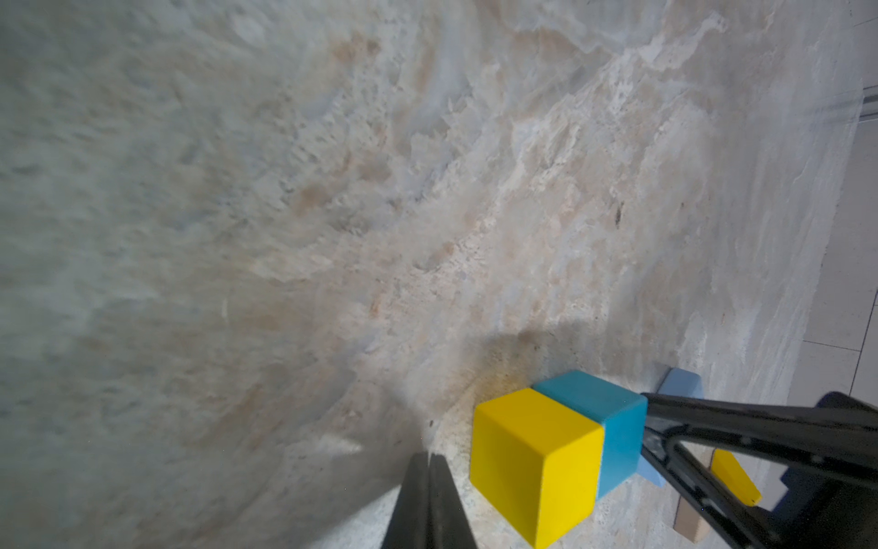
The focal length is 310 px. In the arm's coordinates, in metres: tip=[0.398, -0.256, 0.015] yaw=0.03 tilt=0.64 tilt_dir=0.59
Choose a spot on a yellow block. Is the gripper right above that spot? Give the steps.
Yellow block: at (538, 444)
Where the gripper would land: (411, 460)
Offset right in the image ≈ 0.026 m
Offset up in the image ≈ 0.010 m
Image right, in the arm's axes = (cos(yaw), sin(yaw)) = (cos(0.03), sin(0.03)) = (1.000, 0.030)
Image up, in the arm's axes = (-sin(yaw), cos(yaw)) = (-0.030, 1.000)
Move = offset right × image right + offset up × image up = 0.026 × (1.000, 0.030) + 0.010 × (-0.030, 1.000) = (0.026, 0.011) m
Target = tip + move = (0.398, -0.256) + (0.026, 0.011) = (0.424, -0.245) m
Distance to move = √(0.026² + 0.011²) = 0.028 m
Lined up (within 0.02 m)? 0.028 ≥ 0.02, so no
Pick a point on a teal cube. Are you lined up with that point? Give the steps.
Teal cube: at (614, 406)
Where the gripper would land: (411, 460)
Offset right in the image ≈ 0.066 m
Offset up in the image ≈ 0.011 m
Image right, in the arm's axes = (cos(yaw), sin(yaw)) = (cos(0.03), sin(0.03)) = (1.000, 0.030)
Image up, in the arm's axes = (-sin(yaw), cos(yaw)) = (-0.030, 1.000)
Move = offset right × image right + offset up × image up = 0.066 × (1.000, 0.030) + 0.011 × (-0.030, 1.000) = (0.066, 0.013) m
Target = tip + move = (0.398, -0.256) + (0.066, 0.013) = (0.464, -0.243) m
Distance to move = √(0.066² + 0.013²) = 0.067 m
Lined up (within 0.02 m)? 0.067 ≥ 0.02, so no
